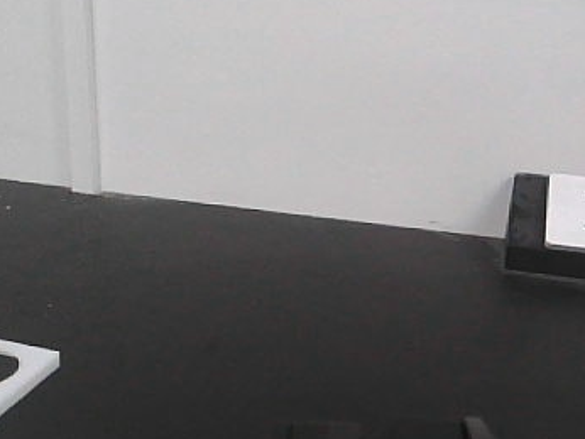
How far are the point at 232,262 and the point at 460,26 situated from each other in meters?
0.299

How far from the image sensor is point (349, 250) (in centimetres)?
72.4

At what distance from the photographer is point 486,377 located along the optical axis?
0.517 meters

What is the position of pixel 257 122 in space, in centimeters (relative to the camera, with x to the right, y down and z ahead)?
(-3.3, -9.5, 83.1)

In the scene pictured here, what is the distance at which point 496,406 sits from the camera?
1.590ft

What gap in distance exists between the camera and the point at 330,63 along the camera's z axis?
0.795 m

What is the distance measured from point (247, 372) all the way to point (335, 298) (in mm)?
130

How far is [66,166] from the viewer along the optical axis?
2.934 feet

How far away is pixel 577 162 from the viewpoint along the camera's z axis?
29.97 inches

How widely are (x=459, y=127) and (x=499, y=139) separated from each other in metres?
0.040

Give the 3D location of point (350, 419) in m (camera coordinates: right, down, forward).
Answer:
(0.033, 0.114, 0.471)

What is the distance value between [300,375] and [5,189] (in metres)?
0.451

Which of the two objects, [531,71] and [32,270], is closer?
[32,270]

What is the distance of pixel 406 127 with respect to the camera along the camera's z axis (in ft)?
2.609

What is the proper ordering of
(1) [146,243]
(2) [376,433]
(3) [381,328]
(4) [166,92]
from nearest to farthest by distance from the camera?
(2) [376,433]
(3) [381,328]
(1) [146,243]
(4) [166,92]

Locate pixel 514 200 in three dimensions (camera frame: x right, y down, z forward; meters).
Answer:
(0.199, -0.018, 0.733)

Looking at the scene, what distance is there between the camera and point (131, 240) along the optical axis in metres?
0.729

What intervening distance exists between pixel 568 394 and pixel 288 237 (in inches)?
12.58

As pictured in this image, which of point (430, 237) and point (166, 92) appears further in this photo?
point (166, 92)

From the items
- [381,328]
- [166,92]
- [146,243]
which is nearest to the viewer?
[381,328]

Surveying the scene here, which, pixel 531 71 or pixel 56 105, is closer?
pixel 531 71

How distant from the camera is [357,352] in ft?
1.792

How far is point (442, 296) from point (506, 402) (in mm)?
157
